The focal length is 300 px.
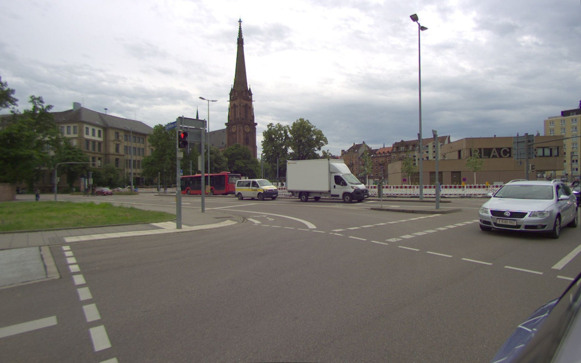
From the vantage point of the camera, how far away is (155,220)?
11.8 metres

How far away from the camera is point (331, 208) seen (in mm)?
18019

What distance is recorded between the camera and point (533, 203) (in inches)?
312

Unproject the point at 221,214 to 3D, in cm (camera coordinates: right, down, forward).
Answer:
(-346, 185, 1600)

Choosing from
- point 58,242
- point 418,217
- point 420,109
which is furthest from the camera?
point 420,109

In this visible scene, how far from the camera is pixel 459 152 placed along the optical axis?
4578cm

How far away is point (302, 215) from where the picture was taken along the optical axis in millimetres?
15125

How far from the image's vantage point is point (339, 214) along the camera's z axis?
1488cm

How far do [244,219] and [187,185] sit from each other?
3415 cm

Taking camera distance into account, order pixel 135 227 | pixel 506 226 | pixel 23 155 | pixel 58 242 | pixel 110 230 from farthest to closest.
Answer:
pixel 23 155 → pixel 135 227 → pixel 110 230 → pixel 506 226 → pixel 58 242

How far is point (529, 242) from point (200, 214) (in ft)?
43.7

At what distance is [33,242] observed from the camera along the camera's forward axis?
727cm

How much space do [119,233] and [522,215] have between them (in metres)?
10.9

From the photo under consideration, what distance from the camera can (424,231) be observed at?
8.83 meters

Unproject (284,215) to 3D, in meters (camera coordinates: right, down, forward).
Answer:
(-0.10, 1.83, 15.12)

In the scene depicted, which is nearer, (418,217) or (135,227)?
(135,227)

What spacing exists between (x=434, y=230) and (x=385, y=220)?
2.43 meters

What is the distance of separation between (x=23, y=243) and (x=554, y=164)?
55.5 metres

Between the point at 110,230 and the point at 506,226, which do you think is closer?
the point at 506,226

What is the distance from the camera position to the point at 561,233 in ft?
27.7

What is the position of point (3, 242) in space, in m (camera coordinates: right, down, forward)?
(-6.84, 1.49, 7.26)

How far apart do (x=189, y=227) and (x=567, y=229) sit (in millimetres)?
11735

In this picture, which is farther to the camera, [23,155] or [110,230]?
[23,155]
